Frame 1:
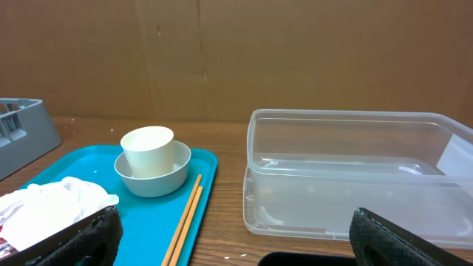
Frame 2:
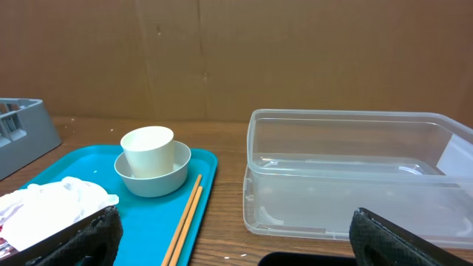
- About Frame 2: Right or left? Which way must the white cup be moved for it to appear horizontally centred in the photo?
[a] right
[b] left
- [a]
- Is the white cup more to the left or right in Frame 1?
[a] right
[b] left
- [b]
